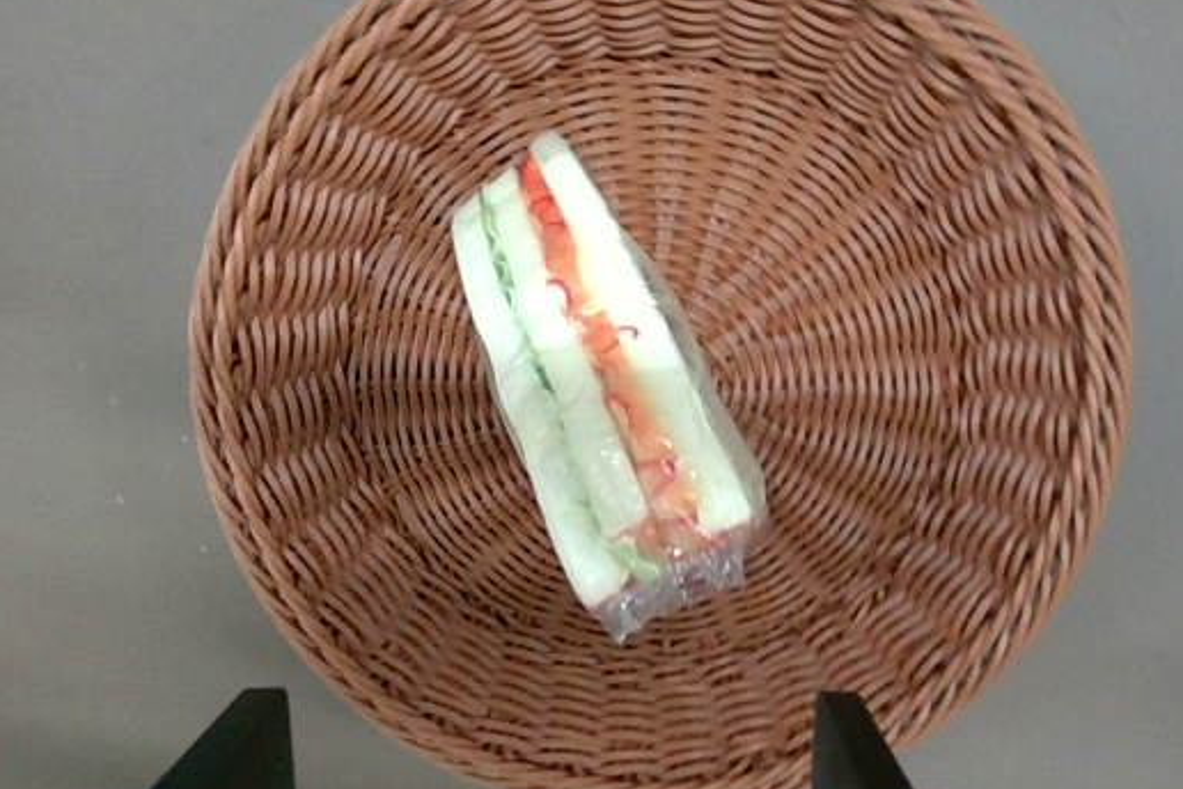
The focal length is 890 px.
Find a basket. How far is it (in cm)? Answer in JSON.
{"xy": [920, 315], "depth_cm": 31.0}
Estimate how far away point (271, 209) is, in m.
0.269
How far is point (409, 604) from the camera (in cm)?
32.0
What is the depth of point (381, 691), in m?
0.295
